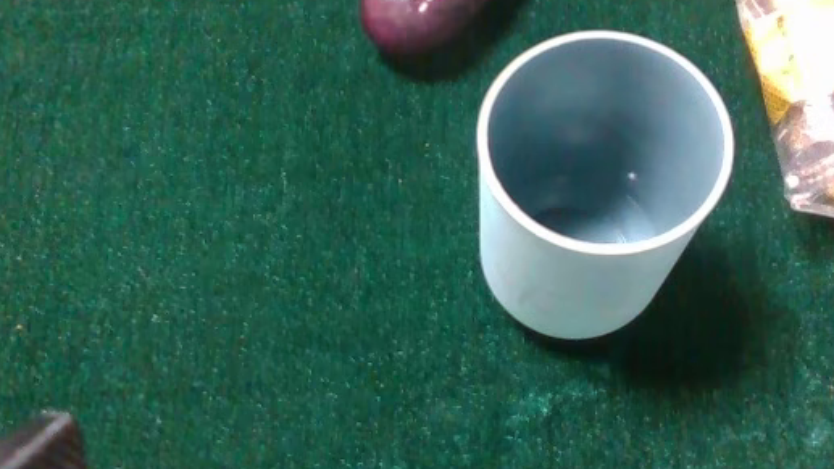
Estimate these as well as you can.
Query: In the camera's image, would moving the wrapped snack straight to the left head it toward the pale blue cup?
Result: Yes.
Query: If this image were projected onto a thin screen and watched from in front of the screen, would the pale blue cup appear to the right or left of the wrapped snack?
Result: Left.
